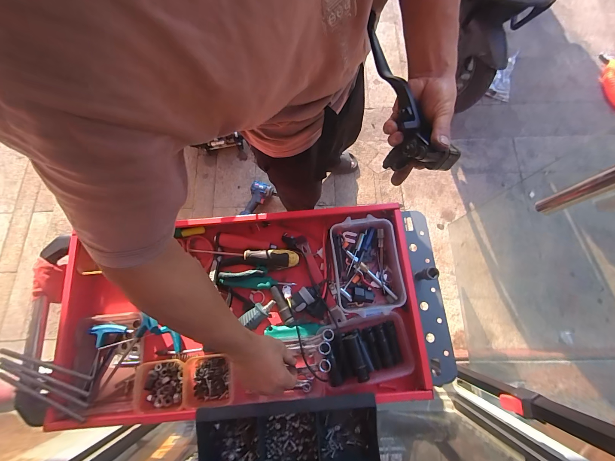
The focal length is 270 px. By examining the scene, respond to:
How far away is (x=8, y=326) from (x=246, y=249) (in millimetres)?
1247

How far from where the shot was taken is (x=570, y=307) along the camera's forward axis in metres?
1.141

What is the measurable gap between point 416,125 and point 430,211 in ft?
3.303

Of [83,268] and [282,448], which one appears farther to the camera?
[83,268]

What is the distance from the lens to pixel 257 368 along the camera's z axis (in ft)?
1.310

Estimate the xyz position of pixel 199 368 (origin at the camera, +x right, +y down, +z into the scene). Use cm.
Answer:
(-20.3, 26.2, 50.6)

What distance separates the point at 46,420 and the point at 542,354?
150.3 cm

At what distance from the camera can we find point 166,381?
488mm

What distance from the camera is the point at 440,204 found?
1263mm

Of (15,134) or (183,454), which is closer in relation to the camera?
(15,134)

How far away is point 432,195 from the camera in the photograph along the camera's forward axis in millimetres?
1269

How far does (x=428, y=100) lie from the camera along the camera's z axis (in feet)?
1.149

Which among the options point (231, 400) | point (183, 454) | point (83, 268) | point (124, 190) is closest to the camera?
point (124, 190)

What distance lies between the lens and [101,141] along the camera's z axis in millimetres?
169

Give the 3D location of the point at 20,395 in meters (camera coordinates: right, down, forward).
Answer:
(-0.485, 0.278, 0.453)

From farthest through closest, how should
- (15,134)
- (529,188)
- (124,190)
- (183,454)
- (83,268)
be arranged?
(529,188)
(183,454)
(83,268)
(124,190)
(15,134)

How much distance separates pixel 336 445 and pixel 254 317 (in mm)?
268

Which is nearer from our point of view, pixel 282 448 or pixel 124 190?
pixel 124 190

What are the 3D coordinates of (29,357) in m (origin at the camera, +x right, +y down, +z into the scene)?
(-0.483, 0.222, 0.466)

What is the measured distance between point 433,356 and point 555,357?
93.8 cm

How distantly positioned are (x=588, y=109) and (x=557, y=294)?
927 millimetres

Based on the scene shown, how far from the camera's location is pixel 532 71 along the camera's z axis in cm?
137.0

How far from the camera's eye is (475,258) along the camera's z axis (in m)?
1.189
